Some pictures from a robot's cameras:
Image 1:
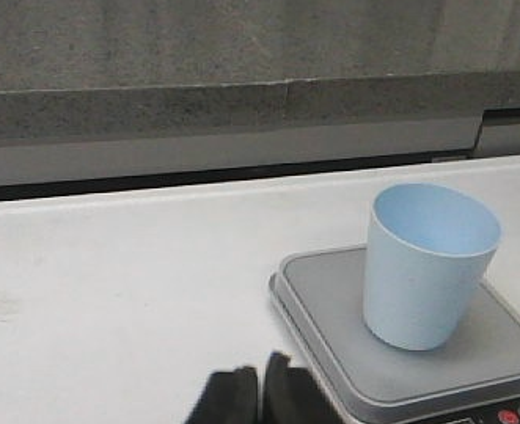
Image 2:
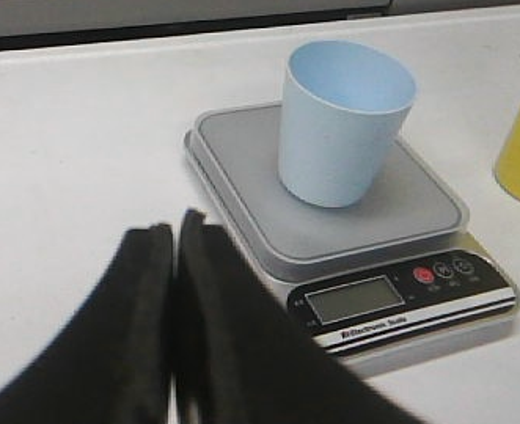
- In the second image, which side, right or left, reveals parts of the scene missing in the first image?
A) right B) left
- A) right
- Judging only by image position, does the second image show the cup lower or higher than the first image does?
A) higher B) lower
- A) higher
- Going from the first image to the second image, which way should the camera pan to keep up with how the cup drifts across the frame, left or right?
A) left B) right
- A) left
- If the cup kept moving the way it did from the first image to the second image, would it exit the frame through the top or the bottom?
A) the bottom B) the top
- B) the top
